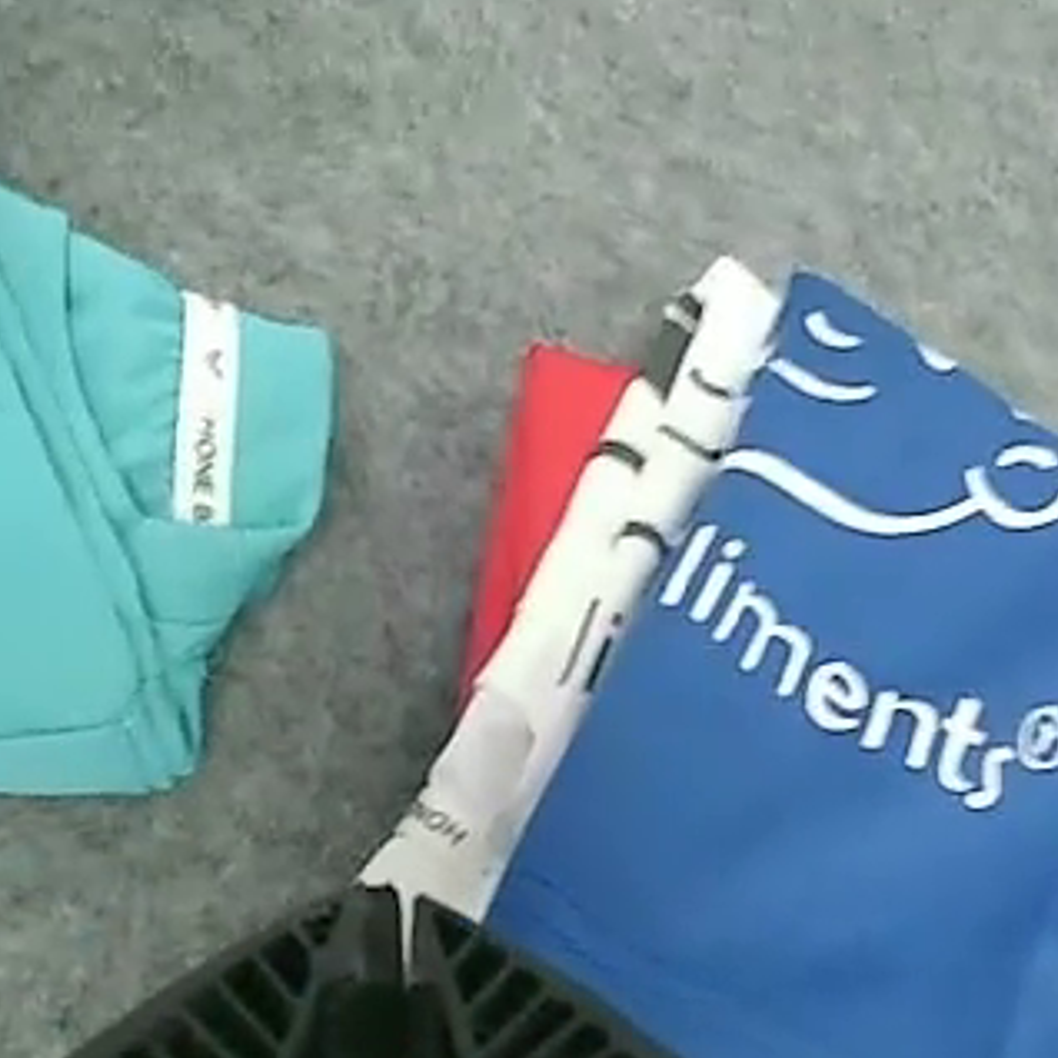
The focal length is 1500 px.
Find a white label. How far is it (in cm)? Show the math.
Pixel: (201, 464)
Edges: (201, 524), (211, 301)
Apparent span = sqrt((211 - 201)**2 + (524 - 301)**2) = 223 px
Real span ~ 4.2 cm
Distance = focal length * real span / apparent span = 1500 * 4.2 / 223 = 28.3 cm
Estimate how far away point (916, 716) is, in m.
0.28
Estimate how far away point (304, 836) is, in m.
0.29
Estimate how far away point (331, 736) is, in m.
0.30
